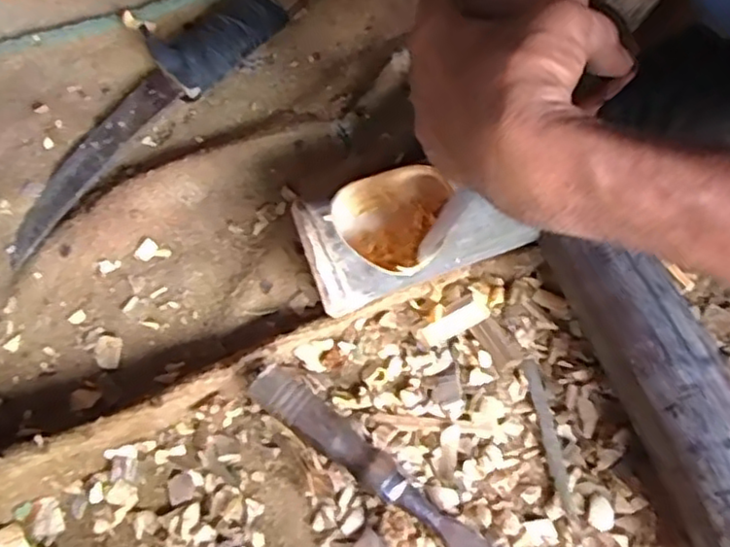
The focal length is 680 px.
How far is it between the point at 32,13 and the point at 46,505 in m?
0.389

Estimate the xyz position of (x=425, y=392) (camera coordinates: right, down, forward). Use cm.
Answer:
(4.1, 7.6, 44.6)

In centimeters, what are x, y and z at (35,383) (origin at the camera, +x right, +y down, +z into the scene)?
(-21.0, 6.9, 45.8)

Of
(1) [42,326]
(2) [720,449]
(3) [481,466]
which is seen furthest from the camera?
(1) [42,326]

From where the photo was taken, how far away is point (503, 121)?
0.260m

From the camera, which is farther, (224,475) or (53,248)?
(53,248)

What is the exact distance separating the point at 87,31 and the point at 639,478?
0.528m

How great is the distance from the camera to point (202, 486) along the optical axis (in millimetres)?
431

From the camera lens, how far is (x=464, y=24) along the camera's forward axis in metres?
0.304

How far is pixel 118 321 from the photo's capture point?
0.472m

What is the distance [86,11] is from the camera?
0.567m

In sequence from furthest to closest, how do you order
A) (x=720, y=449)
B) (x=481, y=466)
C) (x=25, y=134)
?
(x=25, y=134) → (x=481, y=466) → (x=720, y=449)

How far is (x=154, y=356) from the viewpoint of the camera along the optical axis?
463mm

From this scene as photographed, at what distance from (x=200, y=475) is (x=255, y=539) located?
51 millimetres

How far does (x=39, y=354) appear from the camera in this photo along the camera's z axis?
46.4 centimetres

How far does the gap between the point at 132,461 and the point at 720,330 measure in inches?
15.32

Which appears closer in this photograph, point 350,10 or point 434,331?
point 434,331

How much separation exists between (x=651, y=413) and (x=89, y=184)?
0.407 meters

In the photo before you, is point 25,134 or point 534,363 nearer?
point 534,363

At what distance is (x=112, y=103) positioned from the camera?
535 mm

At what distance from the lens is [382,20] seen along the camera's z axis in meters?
0.557

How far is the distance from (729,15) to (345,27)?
1.044ft

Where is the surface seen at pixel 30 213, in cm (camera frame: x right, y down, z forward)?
(-23.5, -4.4, 49.7)
